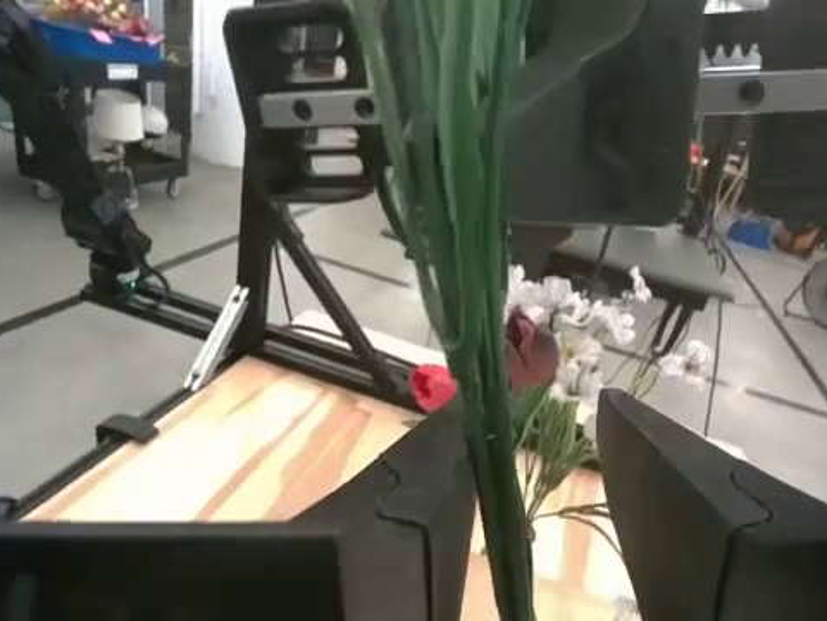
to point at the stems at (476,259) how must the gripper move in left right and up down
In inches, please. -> left 0.5 and up 1.3
